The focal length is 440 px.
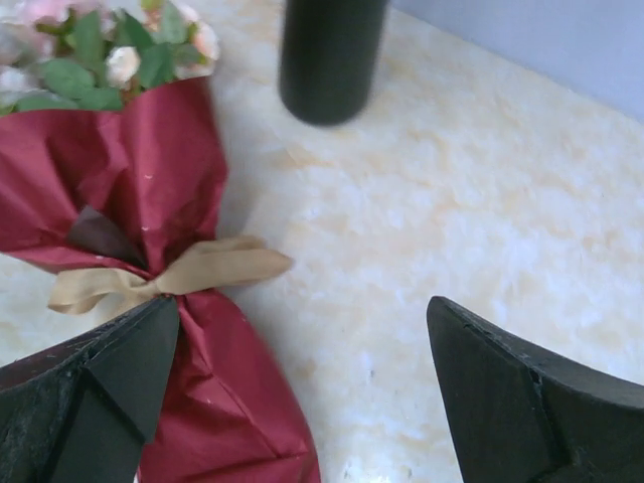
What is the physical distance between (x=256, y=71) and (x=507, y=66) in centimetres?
29.5

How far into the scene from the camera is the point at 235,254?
361mm

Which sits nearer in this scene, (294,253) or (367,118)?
(294,253)

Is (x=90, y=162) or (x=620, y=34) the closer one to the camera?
(x=90, y=162)

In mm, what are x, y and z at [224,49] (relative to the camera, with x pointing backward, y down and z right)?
(-490, -217, -110)

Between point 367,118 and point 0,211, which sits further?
point 367,118

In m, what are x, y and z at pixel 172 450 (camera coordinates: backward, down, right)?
(-0.295, 0.144, -0.103)

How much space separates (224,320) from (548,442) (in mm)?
262

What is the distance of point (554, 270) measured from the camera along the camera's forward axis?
0.428m

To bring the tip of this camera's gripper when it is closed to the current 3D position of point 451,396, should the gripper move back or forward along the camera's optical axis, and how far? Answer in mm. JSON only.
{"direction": "back", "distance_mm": 23}

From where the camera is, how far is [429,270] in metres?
0.417

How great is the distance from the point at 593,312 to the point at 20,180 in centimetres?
50.2

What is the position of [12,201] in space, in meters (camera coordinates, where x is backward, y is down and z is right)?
(-0.311, -0.029, -0.228)

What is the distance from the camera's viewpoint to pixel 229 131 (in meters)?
0.453

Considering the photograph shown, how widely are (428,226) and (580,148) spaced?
206mm

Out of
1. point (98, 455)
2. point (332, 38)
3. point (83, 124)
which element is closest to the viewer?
point (98, 455)

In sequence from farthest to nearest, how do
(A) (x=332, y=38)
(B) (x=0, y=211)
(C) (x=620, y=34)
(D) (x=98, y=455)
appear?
(C) (x=620, y=34)
(A) (x=332, y=38)
(B) (x=0, y=211)
(D) (x=98, y=455)

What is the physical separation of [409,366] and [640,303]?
0.240m

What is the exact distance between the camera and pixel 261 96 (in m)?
0.472

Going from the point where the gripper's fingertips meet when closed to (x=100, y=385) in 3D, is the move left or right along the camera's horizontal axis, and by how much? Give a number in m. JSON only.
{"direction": "left", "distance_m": 0.040}

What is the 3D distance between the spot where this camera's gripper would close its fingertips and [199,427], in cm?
21.0

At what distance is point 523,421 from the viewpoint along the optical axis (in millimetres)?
84

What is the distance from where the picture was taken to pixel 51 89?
361 millimetres

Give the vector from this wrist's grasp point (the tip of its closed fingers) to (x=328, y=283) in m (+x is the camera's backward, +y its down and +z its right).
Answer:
(-0.255, 0.017, 0.014)

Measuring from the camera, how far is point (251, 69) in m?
0.483

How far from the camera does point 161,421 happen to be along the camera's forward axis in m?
0.304

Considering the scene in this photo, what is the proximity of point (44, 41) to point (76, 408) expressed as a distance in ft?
1.321
